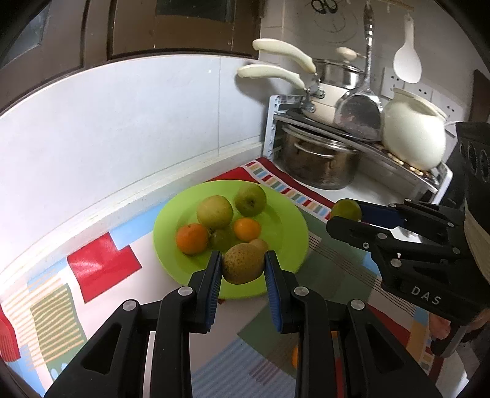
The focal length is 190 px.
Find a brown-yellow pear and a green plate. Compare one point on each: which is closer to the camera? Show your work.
Brown-yellow pear: pixel (242, 264), depth ≈ 10.6 cm
Green plate: pixel (285, 227), depth ≈ 27.5 cm
Compare the depths: 10.6 < 27.5
Closer to the camera: brown-yellow pear
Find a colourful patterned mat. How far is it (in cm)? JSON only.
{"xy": [104, 263], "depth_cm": 20.3}
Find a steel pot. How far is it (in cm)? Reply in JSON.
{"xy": [318, 165], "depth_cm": 34.7}
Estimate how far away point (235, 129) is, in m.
0.368
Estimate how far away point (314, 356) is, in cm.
4.3
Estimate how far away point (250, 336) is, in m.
0.163
